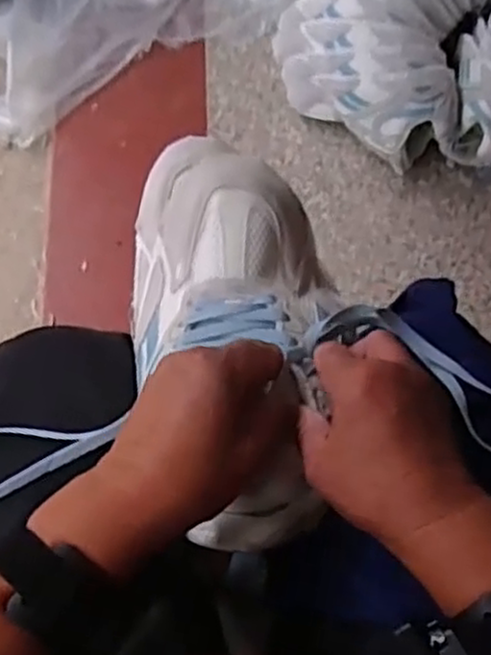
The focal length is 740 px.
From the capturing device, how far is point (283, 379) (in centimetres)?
41.5

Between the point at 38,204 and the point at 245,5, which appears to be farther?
the point at 245,5

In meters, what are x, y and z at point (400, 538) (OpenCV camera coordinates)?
(0.073, 0.099, 0.334)

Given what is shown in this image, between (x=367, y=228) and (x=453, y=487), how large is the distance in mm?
711

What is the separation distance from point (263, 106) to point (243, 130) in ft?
0.17

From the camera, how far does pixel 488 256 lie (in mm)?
997

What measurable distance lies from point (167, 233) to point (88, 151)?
2.103 ft

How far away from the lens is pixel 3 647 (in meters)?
0.28

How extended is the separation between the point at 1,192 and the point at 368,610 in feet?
2.83

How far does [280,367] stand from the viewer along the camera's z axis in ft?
1.32

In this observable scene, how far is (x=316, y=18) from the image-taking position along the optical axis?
1.03 meters

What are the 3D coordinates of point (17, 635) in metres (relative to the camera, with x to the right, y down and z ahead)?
(-0.090, 0.121, 0.282)

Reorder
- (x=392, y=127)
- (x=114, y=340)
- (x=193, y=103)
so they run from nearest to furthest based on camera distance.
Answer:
(x=114, y=340), (x=392, y=127), (x=193, y=103)

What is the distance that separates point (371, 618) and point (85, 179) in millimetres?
806

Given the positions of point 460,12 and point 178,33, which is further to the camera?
point 178,33

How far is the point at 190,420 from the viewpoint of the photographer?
0.34 meters

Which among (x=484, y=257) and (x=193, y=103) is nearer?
(x=484, y=257)

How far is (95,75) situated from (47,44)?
7.1cm

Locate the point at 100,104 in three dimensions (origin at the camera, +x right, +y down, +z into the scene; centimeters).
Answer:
(-20.2, -30.7, 111.4)

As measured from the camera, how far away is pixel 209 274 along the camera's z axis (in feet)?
1.50

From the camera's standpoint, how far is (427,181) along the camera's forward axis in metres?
1.05

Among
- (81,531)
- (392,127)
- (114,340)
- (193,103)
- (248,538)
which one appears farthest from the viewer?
(193,103)

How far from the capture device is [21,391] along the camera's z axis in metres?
0.47
